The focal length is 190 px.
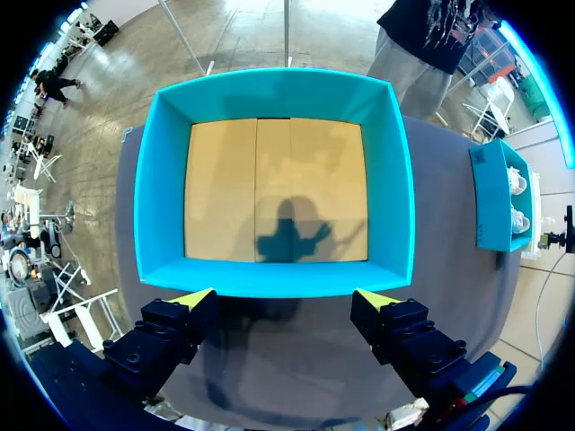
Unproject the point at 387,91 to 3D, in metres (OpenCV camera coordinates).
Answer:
(0.155, -0.196, 0.209)

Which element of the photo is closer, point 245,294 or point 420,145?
point 245,294

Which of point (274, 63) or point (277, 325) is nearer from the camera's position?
point (277, 325)

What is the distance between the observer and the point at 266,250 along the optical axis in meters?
0.338

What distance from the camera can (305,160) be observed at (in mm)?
339

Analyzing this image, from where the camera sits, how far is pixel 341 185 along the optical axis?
0.341 meters

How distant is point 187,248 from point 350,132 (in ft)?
1.313

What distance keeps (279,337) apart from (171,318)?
35.1cm

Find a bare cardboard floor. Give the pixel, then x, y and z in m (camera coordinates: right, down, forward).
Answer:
[274,189], at (-0.021, -0.055, 0.339)

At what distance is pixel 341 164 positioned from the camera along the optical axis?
0.340m

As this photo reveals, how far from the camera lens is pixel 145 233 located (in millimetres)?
219

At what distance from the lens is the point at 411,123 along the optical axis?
0.347 meters

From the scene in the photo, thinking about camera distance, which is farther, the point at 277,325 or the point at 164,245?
the point at 277,325

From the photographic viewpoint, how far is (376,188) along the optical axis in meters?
0.300

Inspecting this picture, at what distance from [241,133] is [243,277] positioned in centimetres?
26.4

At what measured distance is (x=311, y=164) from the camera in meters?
0.340

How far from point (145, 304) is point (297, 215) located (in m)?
0.429

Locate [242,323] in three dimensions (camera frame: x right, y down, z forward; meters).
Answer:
(-0.089, 0.212, 0.340)
